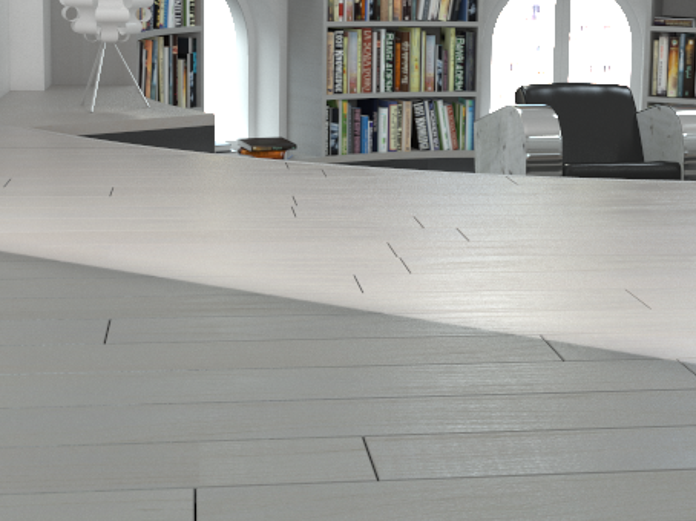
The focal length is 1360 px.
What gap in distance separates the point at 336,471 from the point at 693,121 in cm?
432

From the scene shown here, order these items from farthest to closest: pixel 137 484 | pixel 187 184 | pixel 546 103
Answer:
pixel 546 103, pixel 187 184, pixel 137 484

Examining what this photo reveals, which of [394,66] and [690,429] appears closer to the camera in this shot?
[690,429]

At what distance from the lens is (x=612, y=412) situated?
5.25 ft

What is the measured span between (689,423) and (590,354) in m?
0.28

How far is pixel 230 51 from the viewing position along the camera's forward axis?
28524mm

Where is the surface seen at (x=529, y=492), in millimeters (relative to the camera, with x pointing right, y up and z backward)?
(180, -229, -1361)

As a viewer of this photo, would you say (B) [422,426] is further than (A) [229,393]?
No

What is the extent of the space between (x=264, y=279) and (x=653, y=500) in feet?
3.35

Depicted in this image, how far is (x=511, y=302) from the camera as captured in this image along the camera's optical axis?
2.11 m

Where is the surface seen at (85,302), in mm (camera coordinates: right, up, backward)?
(-397, -62, -2081)

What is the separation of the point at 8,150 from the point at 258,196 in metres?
0.98

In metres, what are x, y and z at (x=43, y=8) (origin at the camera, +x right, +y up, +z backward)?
(-1.19, 0.99, -5.30)

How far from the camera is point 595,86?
232 inches

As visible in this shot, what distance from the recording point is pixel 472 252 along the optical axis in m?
2.47

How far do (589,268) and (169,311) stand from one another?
0.75 meters

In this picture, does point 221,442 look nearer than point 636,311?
Yes

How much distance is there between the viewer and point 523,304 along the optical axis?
82.7 inches

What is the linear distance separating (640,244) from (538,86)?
3364 mm

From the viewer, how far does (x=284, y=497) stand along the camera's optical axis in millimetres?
1345

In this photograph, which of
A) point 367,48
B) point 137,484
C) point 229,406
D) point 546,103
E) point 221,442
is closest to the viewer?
point 137,484

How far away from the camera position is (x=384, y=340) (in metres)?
1.89

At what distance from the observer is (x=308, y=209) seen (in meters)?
2.88
